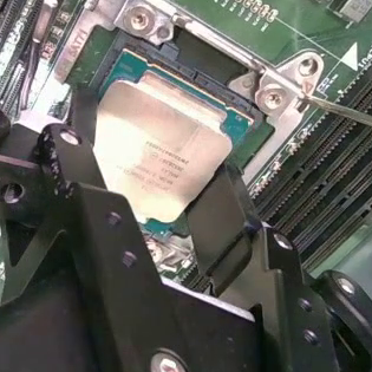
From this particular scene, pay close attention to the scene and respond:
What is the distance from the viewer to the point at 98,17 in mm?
131

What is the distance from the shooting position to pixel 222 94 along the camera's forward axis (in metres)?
0.14

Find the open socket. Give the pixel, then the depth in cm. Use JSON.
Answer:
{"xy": [141, 10], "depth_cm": 12.7}

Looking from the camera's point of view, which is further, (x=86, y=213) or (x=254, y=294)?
(x=254, y=294)

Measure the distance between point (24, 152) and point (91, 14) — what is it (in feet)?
0.16

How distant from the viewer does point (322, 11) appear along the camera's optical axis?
0.14 m

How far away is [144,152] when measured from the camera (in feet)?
0.47

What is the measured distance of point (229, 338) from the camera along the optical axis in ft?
0.28

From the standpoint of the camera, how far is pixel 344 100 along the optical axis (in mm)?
154

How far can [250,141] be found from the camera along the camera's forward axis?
158 millimetres

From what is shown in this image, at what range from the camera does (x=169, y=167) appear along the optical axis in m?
0.15

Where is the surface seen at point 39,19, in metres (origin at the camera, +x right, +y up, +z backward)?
(-0.042, 0.048, -0.129)

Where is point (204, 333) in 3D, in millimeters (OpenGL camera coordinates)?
(3, -26, -83)

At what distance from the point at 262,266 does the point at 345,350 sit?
0.082 feet

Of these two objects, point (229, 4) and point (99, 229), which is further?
point (229, 4)

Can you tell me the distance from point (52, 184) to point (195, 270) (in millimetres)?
100

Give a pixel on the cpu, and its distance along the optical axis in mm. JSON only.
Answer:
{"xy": [158, 145], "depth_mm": 143}
